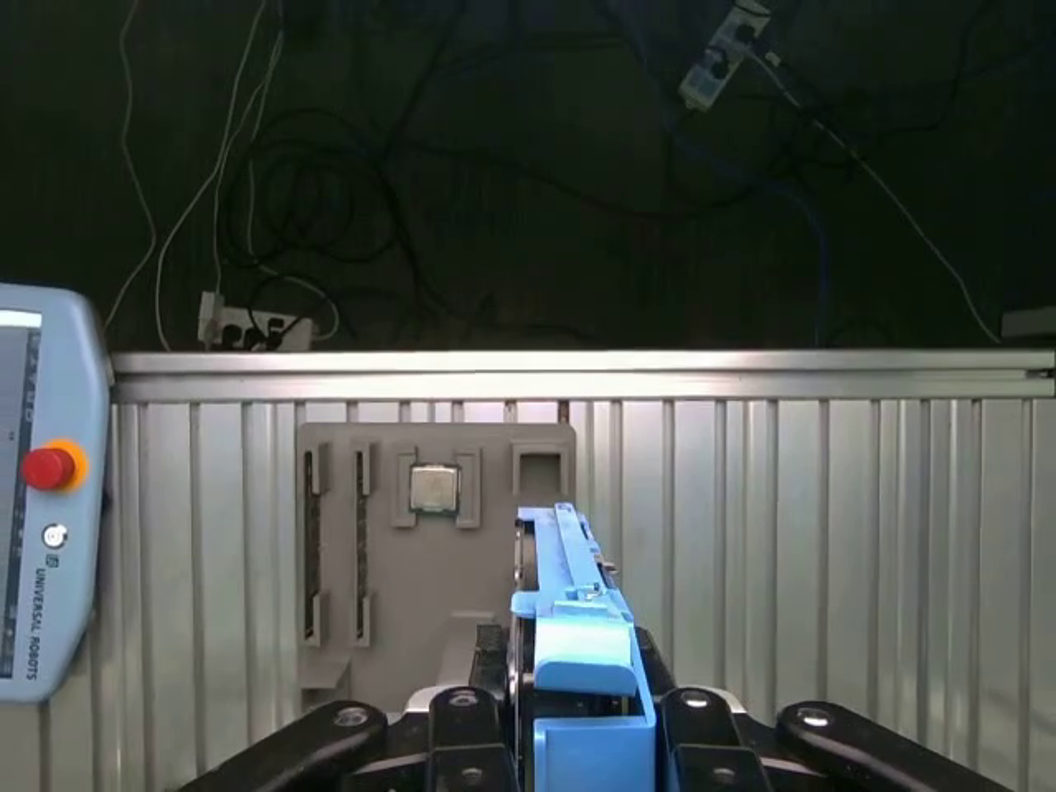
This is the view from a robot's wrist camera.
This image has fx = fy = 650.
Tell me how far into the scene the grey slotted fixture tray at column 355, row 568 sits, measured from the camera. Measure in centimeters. approx. 46.6 cm
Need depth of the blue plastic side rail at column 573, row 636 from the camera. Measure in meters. approx. 0.127 m
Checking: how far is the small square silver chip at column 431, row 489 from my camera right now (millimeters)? approx. 473 mm
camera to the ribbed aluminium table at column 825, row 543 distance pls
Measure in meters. approx. 0.500 m
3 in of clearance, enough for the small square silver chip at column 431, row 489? yes
